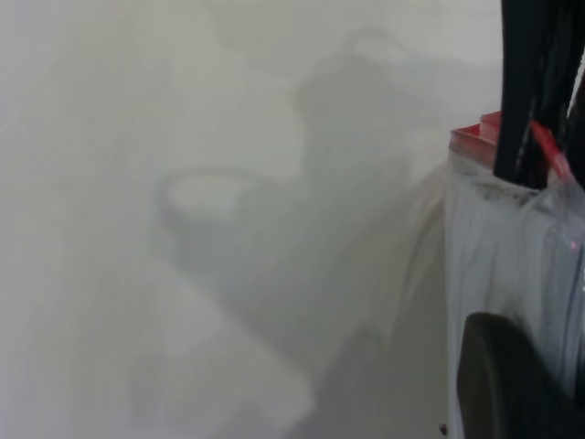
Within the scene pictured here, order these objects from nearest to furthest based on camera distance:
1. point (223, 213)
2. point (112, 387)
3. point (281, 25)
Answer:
point (112, 387), point (223, 213), point (281, 25)

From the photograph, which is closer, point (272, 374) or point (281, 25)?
point (272, 374)

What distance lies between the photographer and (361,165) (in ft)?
1.106

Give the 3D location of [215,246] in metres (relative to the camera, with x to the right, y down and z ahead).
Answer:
(-0.043, 0.010, 0.286)

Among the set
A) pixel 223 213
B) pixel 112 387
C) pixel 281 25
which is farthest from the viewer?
pixel 281 25

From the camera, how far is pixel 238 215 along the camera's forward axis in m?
0.300

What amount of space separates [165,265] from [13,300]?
0.221 feet

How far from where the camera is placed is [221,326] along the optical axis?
0.261m

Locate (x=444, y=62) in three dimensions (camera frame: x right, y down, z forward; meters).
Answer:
(0.105, -0.118, 0.406)

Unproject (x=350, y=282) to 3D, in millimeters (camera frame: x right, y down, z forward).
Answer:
(27, 29, 286)

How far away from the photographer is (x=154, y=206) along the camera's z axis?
294 mm

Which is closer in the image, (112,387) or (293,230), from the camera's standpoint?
(112,387)

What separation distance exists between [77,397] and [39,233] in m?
0.086

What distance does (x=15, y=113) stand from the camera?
1.035 ft

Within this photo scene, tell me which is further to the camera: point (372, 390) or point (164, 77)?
point (164, 77)

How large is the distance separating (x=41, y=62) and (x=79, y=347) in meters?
0.192

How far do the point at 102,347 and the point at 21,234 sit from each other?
0.073 meters

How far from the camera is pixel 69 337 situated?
0.246 m

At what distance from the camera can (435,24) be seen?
0.432 metres

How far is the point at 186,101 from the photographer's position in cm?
34.5

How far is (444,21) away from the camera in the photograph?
0.436m
